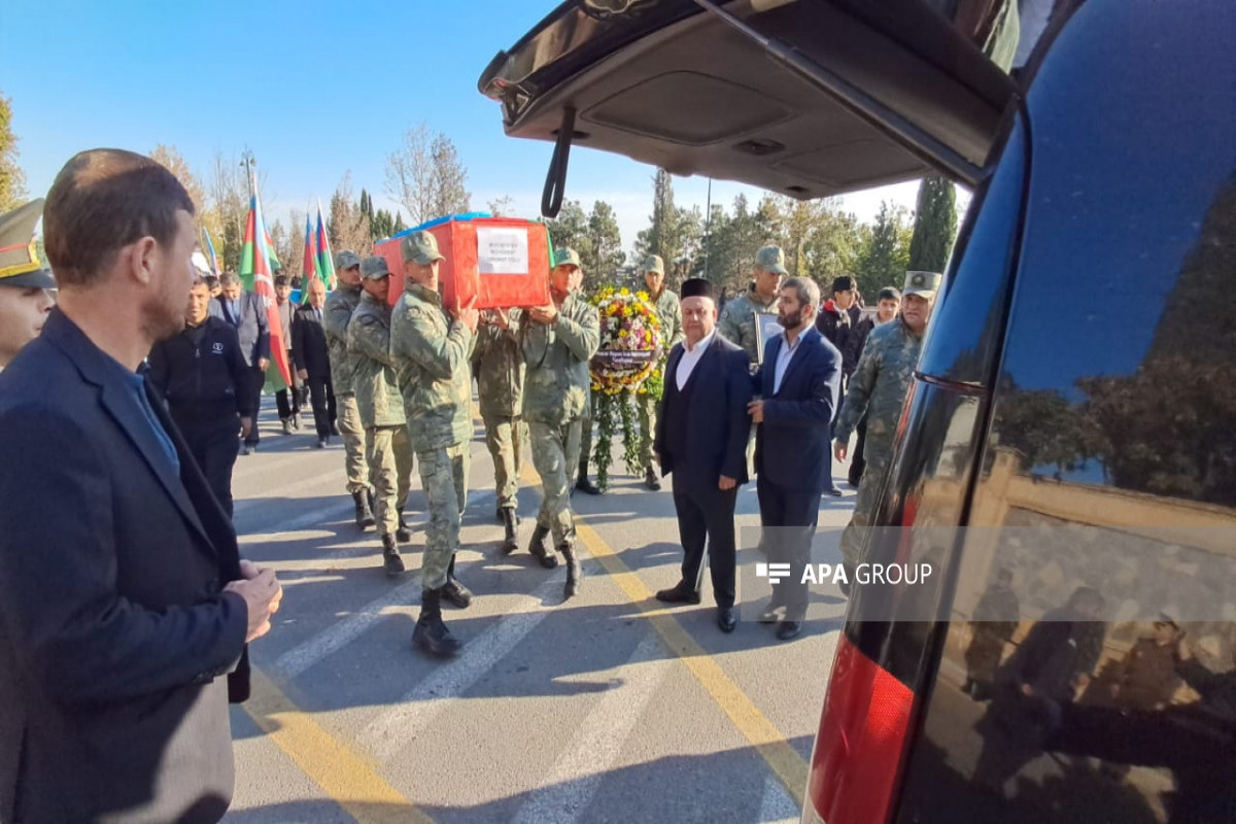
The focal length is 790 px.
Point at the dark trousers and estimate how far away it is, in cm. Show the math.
Pixel: (789, 539)
Edge pixels: (784, 487), (796, 620)
Apparent size = √((796 - 784)² + (620 - 487)²) = 134 px
Real size ≈ 69.1 cm
Distance from the camera = focal length · real size / apparent size = 790 · 69.1 / 134 = 407.4 cm
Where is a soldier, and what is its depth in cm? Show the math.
Pixel: (435, 423)
Edge pixels: (424, 235), (446, 654)
Apparent size = √((446 - 424)² + (654 - 235)²) = 420 px
Real size ≈ 206.5 cm
Distance from the camera = focal length · real size / apparent size = 790 · 206.5 / 420 = 388.4 cm
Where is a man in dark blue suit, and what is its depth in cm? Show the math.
Pixel: (792, 444)
Edge pixels: (785, 639), (802, 278)
Apparent size = √((802 - 785)² + (639 - 278)²) = 361 px
Real size ≈ 180.2 cm
Distance from the camera = focal length · real size / apparent size = 790 · 180.2 / 361 = 394.3 cm
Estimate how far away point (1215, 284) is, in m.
1.324
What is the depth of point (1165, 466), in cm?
133.6
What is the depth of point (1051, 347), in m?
1.387
